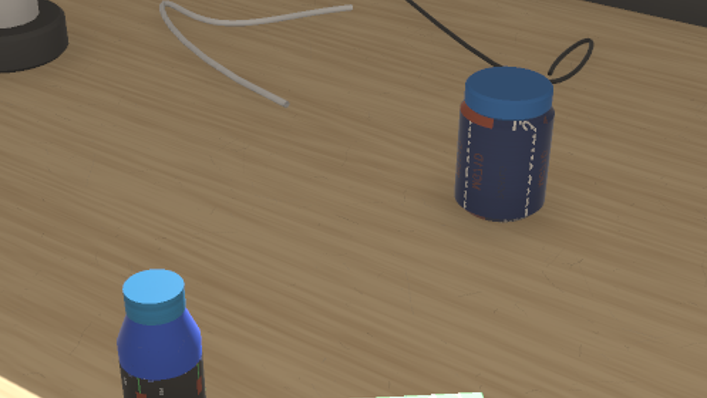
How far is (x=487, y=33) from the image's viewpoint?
3.662 feet

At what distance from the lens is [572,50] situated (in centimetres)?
107.8

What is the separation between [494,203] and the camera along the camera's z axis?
79.8cm

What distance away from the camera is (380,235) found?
0.795m

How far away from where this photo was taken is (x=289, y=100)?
0.984m

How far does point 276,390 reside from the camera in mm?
649

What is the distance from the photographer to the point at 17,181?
33.78 inches

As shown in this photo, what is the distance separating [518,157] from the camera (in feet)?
2.556

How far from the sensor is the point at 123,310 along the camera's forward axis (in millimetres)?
715
